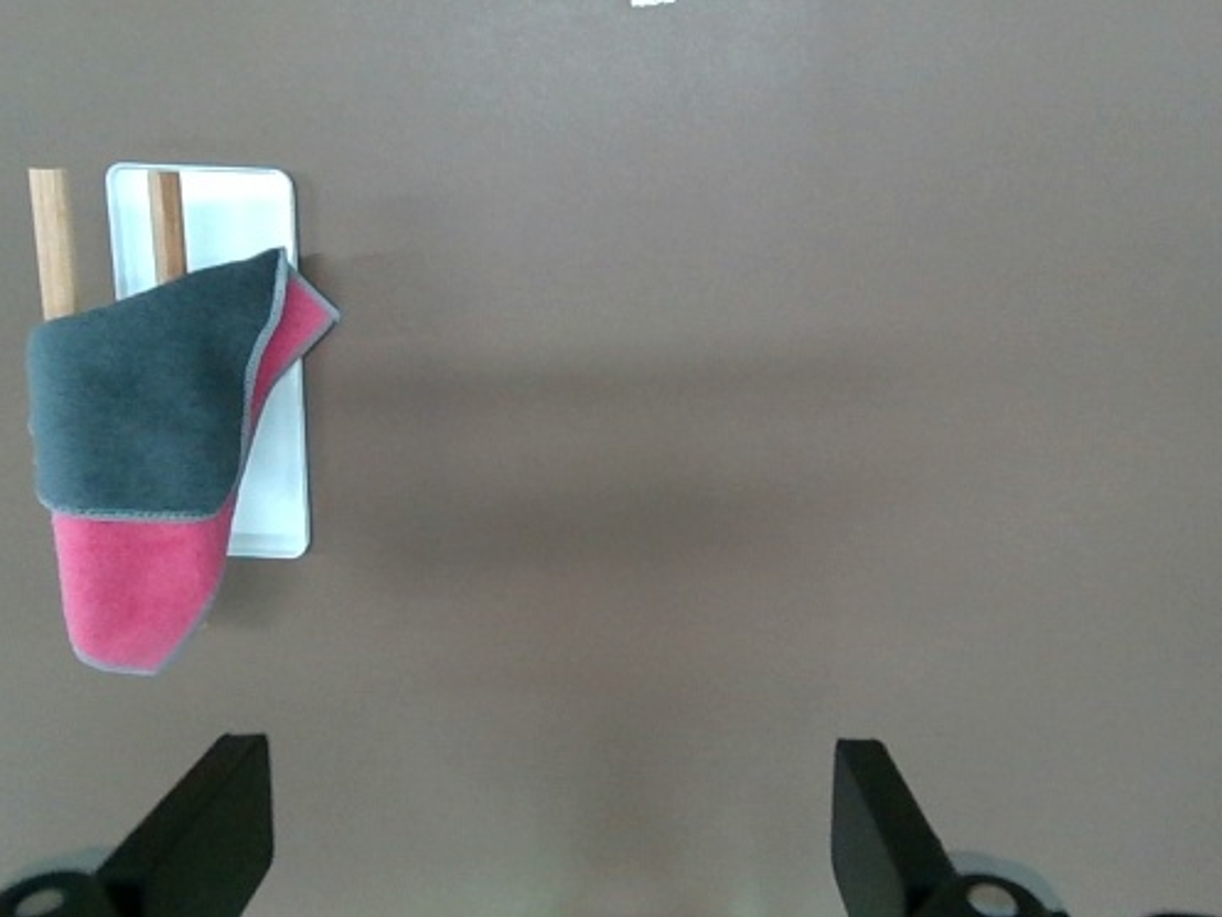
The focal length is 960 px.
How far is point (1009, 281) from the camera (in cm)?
56.2
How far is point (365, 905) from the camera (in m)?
0.667
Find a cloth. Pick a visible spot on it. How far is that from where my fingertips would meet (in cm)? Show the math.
Where the fingertips would meet: pixel (557, 756), depth ≈ 16.4 cm
Cloth: pixel (153, 384), depth ≈ 45.6 cm
Ahead = object depth - fingertip depth = 45.6 - 16.4 = 29.2 cm
Right of the fingertips ≈ -21.2 cm
Down from the fingertips ≈ -6.8 cm
Distance = √(ahead² + right² + down²) = √(29.2² + (-21.2)² + (-6.8)²) = 36.7 cm
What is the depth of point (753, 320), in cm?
56.7
